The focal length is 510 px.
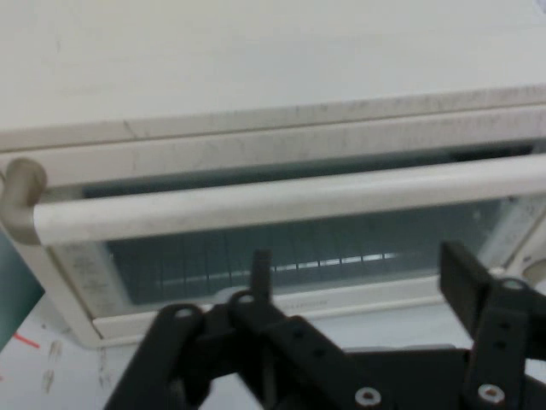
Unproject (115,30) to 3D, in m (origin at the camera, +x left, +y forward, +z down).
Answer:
(0.100, 0.330, -0.110)

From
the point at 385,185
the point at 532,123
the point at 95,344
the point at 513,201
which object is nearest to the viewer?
the point at 385,185

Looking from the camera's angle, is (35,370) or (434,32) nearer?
(434,32)

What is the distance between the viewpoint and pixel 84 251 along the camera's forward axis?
37.2 centimetres

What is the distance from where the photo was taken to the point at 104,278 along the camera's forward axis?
1.332 ft

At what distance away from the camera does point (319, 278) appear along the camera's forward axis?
0.49 metres

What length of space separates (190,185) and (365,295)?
0.790 feet

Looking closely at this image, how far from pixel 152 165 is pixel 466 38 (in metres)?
0.21

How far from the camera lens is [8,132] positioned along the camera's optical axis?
0.28 meters

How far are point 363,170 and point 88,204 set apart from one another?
17.5 centimetres

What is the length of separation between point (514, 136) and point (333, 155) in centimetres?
11.9

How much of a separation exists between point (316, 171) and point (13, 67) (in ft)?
0.64

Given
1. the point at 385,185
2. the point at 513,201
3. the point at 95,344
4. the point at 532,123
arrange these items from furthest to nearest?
the point at 95,344
the point at 513,201
the point at 532,123
the point at 385,185

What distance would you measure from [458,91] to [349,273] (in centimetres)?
22.6

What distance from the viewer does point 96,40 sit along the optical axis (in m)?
0.32

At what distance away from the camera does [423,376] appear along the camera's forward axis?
0.11 metres

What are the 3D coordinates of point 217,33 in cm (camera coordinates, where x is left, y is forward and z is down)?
(3.6, 33.1, -10.9)

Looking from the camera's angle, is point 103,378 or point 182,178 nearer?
point 182,178

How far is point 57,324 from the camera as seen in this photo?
53.9cm

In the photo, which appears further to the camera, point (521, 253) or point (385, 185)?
point (521, 253)

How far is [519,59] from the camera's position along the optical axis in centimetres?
32.7

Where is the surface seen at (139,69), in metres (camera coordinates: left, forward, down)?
(0.080, 0.310, -0.080)

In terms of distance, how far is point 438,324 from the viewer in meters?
0.54
